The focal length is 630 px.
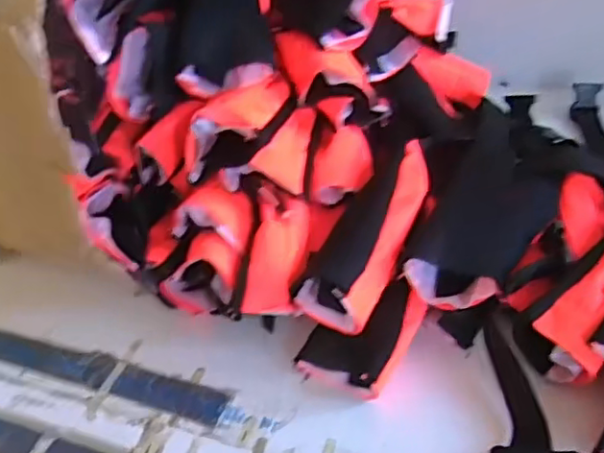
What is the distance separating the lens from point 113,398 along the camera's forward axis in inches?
24.69

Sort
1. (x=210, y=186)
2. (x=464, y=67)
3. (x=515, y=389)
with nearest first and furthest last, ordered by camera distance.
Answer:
(x=515, y=389) < (x=210, y=186) < (x=464, y=67)

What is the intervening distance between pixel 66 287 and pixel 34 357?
11.0cm

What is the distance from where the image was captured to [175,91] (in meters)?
0.645

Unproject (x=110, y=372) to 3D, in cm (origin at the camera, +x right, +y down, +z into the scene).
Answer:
(-19.8, 15.3, 65.2)

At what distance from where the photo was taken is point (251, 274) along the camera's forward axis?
2.020ft

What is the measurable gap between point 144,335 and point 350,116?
0.333m

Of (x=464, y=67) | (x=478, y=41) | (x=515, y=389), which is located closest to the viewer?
(x=515, y=389)

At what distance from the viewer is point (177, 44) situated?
25.08 inches

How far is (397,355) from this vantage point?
0.597 meters

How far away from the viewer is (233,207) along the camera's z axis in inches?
25.41

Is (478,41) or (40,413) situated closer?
(40,413)

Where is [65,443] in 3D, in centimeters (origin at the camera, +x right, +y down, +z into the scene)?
(-22.4, 20.8, 59.2)

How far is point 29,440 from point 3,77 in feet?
1.093

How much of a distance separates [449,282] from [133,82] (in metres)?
0.374

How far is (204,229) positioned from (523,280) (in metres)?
0.341

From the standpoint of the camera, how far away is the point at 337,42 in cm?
67.0

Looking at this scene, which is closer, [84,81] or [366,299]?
[366,299]

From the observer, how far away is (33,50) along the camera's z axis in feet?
1.556

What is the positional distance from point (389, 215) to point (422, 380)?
0.563 feet

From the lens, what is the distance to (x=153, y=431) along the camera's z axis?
597 millimetres

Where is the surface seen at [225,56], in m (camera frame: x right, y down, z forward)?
(-0.077, -0.171, 0.659)

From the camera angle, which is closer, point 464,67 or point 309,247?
point 309,247
